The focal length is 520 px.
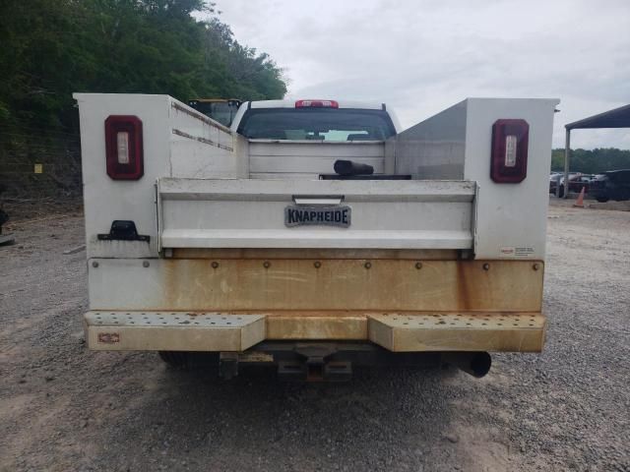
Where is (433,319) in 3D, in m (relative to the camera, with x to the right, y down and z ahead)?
(0.62, 0.44, 2.75)

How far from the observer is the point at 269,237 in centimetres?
276

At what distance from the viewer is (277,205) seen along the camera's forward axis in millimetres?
2777

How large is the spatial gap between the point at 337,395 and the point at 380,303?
1083 mm

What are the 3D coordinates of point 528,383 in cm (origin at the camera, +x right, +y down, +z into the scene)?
(157, 109, 386)

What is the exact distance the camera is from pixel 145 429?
10.3 feet

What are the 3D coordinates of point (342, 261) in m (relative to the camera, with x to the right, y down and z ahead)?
(0.15, 0.14, 2.82)

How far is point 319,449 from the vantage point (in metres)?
2.94

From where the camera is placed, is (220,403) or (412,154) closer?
(220,403)

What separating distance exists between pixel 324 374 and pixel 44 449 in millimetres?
1619

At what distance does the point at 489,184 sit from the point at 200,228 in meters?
1.56

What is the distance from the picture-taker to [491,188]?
2.79 metres

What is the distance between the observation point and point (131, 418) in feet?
10.7

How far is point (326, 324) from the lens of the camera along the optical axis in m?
2.75

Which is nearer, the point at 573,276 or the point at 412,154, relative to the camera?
the point at 412,154

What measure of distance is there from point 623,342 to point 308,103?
4.07 meters

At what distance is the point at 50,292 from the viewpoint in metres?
6.37

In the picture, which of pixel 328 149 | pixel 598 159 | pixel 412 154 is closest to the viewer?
pixel 412 154

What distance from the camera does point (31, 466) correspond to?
2.74 m

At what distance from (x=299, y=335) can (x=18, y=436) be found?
179cm

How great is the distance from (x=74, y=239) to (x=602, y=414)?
10447mm

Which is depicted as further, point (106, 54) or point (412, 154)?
point (106, 54)

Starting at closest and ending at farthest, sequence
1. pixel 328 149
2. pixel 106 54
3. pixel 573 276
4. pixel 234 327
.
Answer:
1. pixel 234 327
2. pixel 328 149
3. pixel 573 276
4. pixel 106 54
